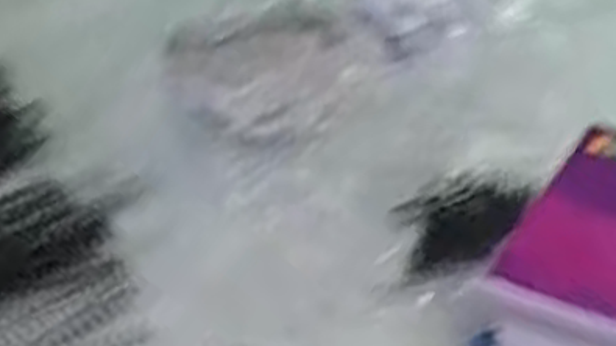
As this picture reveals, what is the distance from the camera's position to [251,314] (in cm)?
52.6

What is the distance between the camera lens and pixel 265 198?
1.819 ft

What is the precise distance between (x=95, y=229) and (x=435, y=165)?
0.19m

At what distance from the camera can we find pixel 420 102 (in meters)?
0.59

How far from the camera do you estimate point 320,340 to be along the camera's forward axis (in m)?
0.51

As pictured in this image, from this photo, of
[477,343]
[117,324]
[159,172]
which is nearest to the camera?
[477,343]

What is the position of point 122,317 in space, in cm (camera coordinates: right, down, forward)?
(-9.6, 7.5, 54.8)

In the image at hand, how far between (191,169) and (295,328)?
0.13m

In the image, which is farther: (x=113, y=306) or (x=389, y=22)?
(x=389, y=22)

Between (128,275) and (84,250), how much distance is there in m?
0.03

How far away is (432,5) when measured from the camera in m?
0.64

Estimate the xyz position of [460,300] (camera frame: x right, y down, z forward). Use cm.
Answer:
(7.4, 6.2, 50.4)

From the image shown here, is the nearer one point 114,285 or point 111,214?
point 114,285

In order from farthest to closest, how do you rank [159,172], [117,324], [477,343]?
[159,172] → [117,324] → [477,343]

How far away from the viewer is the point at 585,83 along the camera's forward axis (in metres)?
0.90

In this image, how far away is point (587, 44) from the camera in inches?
35.88

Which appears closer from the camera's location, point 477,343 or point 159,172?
point 477,343

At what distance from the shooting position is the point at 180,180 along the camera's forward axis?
599 mm

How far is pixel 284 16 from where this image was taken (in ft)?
2.13

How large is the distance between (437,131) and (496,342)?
0.503 ft

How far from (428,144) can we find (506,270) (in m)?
0.14

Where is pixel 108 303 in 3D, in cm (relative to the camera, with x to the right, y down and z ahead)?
(-10.3, 6.8, 55.2)

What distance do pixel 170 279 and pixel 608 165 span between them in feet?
0.77
